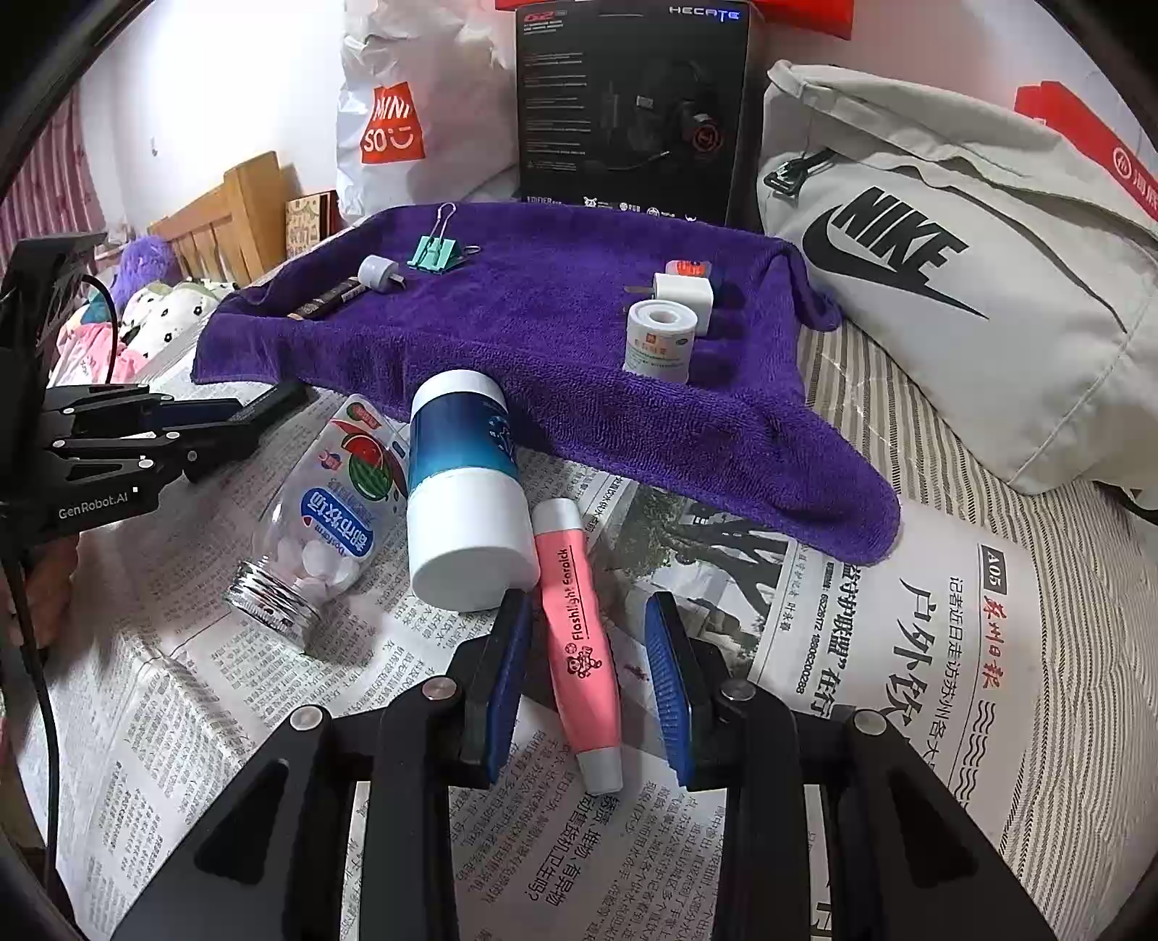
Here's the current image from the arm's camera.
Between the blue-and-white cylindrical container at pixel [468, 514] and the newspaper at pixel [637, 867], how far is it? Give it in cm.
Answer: Roughly 9.8 centimetres.
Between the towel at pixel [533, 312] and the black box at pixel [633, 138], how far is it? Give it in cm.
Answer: Roughly 22.1 centimetres.
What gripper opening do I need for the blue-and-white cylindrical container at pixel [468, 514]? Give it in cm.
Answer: Roughly 3.1 centimetres.
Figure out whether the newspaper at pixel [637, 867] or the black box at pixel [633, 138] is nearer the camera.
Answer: The newspaper.
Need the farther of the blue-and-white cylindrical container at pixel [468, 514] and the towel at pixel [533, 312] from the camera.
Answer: The towel.
